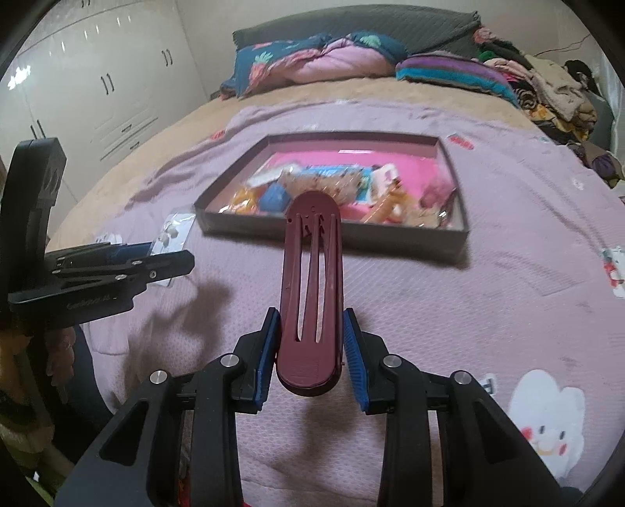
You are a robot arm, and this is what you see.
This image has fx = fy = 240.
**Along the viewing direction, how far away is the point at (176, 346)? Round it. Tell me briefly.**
Close to 19 cm.

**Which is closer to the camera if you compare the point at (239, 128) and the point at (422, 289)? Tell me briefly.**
Closer: the point at (422, 289)

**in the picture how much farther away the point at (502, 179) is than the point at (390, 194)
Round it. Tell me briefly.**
4 cm, approximately.

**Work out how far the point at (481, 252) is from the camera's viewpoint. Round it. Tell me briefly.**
Somewhere near 19 cm.

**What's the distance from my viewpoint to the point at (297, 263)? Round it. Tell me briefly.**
Close to 12 cm.

